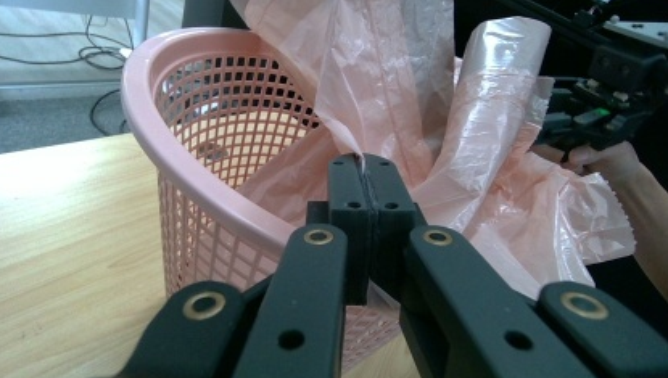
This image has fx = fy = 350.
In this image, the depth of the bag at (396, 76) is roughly 17.2 cm.
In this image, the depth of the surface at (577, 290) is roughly 6.1 cm.
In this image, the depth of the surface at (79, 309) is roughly 31.7 cm.
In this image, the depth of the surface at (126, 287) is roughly 34.8 cm.
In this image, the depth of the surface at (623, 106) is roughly 28.9 cm.
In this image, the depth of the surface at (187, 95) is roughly 24.9 cm.
